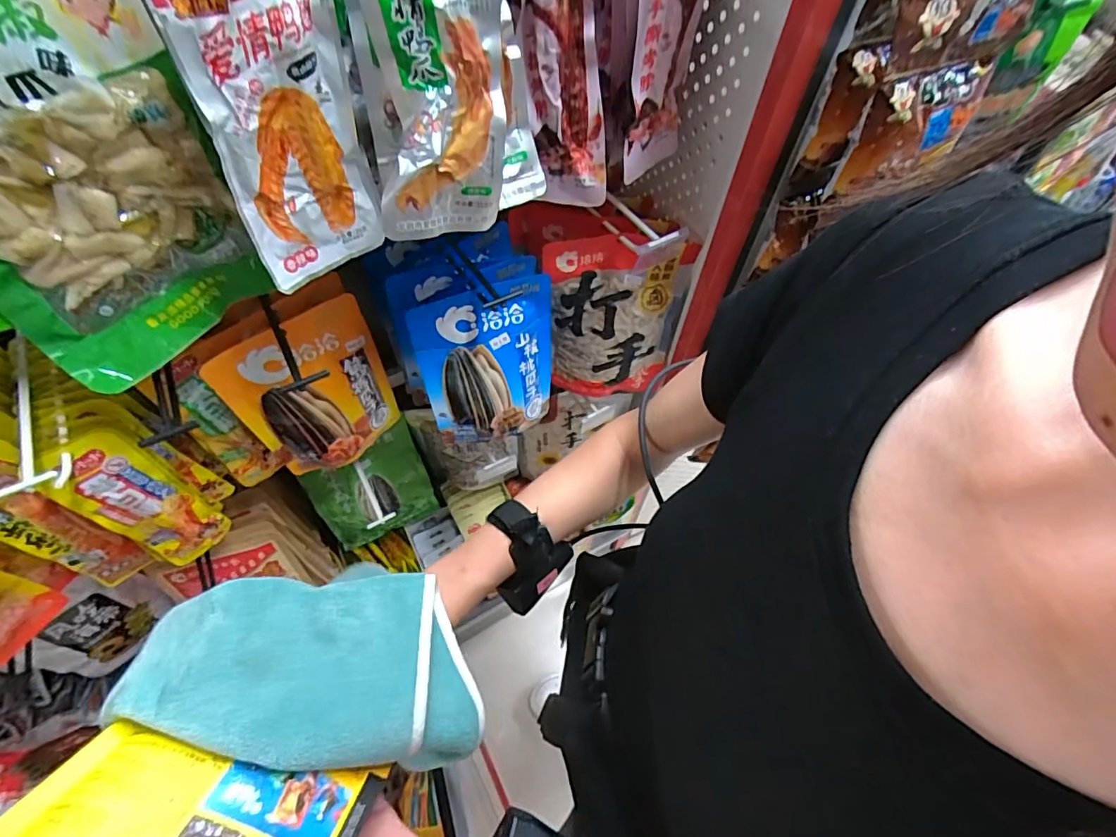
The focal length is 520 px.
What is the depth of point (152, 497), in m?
0.505
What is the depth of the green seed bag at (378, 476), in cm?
86.4
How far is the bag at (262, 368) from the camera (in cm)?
56.1
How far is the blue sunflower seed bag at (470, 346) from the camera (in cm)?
57.7
